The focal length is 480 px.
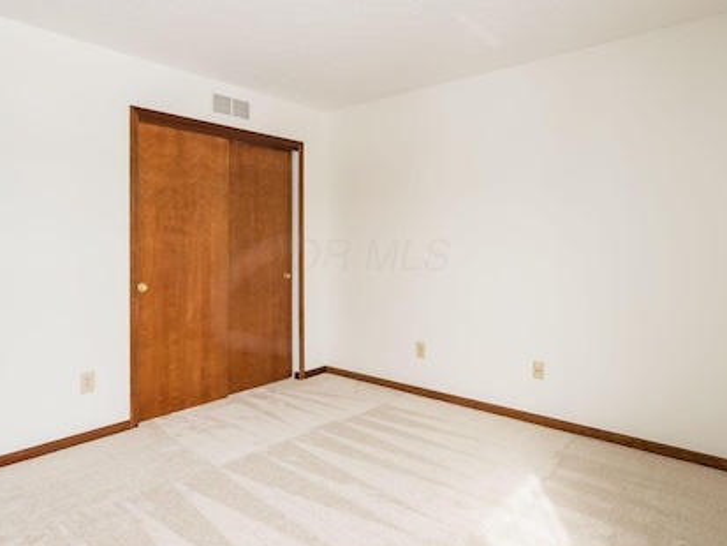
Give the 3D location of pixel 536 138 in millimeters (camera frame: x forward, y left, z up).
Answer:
(3319, -1166, 926)

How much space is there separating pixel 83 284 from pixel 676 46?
12.4 feet

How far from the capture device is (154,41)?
9.31ft

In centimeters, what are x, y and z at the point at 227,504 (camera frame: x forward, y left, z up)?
(225, 63, -107)

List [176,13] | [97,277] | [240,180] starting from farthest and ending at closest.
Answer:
[240,180] > [97,277] > [176,13]

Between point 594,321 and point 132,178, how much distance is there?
3.12 meters

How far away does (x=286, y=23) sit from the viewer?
264 centimetres

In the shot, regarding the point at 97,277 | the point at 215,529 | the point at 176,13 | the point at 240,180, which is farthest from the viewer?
the point at 240,180

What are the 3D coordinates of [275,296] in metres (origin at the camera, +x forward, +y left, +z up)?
(4.25, 0.79, -0.20)

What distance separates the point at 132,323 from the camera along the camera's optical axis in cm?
314

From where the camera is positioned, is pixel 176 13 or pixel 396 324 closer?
pixel 176 13

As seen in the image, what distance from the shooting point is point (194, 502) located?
7.40ft

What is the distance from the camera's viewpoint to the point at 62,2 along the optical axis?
2.34 metres

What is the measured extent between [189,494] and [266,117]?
9.52 feet

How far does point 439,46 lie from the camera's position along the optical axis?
3.00 meters

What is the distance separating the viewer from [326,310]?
462 cm

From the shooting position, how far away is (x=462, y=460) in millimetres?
2803

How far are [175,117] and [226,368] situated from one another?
196 cm

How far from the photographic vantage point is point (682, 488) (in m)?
2.55

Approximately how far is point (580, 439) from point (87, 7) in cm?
379

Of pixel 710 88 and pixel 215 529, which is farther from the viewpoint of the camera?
pixel 710 88

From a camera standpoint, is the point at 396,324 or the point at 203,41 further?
the point at 396,324

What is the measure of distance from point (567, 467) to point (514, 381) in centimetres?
81
